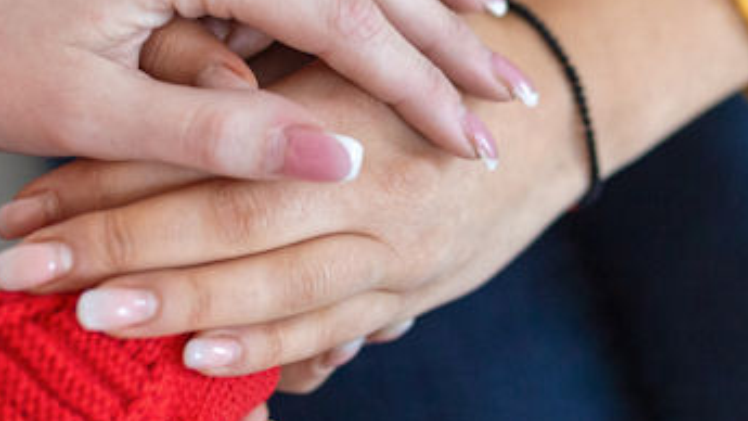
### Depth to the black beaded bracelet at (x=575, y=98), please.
461 millimeters or so.

